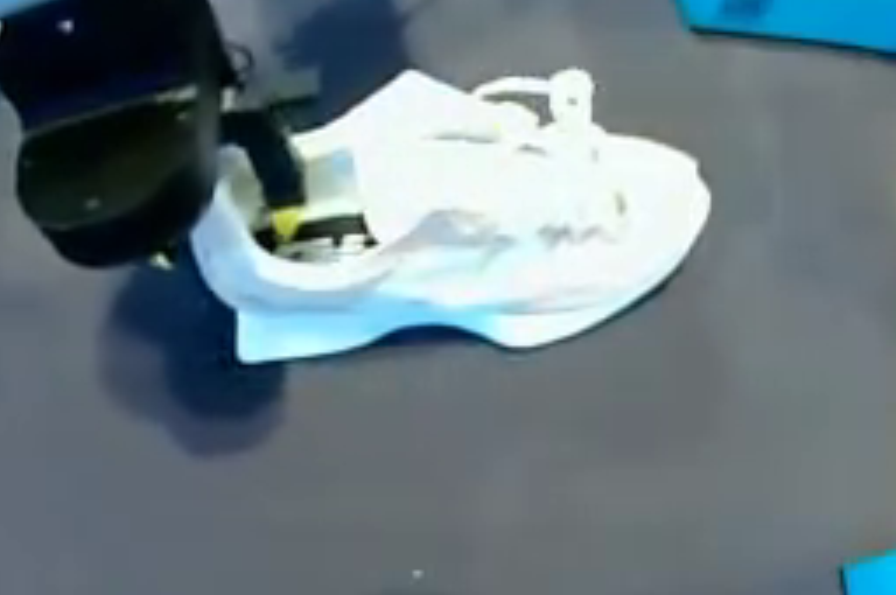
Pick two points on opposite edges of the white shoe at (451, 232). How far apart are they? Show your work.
Physical span: about 12.4 cm
Opposite edges: (444, 86), (457, 328)
Span in pixels = sqrt((457 - 444)^2 + (328 - 86)^2) = 242 px
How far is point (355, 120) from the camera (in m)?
0.35
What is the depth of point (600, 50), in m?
0.50
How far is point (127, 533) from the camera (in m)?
0.37
